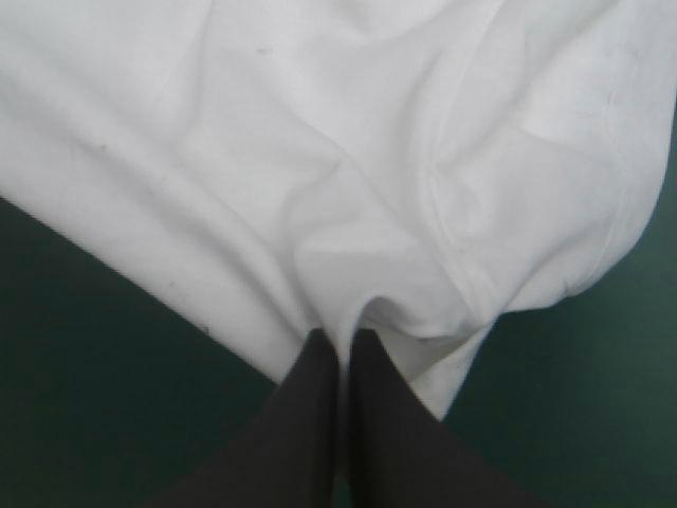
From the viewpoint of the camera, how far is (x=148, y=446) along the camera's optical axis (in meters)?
0.24

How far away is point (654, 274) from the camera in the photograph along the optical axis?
17.2cm

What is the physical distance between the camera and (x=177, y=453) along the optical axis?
232 millimetres

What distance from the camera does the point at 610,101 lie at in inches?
6.61

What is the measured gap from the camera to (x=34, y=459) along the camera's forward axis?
0.25 meters

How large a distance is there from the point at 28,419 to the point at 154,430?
6.9 cm

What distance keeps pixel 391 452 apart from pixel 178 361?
0.573 feet

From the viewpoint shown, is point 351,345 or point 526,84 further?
point 526,84

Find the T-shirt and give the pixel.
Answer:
[316, 139]

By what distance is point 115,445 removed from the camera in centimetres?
23.9

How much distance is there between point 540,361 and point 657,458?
0.05 meters

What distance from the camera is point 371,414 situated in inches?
3.28

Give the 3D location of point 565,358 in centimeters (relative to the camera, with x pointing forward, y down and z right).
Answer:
(18.2, 4.5, 7.9)

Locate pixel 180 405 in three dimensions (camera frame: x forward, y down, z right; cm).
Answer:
(22.8, 7.7, -6.8)

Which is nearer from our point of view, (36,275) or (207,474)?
(207,474)

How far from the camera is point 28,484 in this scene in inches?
10.03

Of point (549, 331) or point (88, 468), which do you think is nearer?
point (549, 331)

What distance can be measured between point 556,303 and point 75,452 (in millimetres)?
222
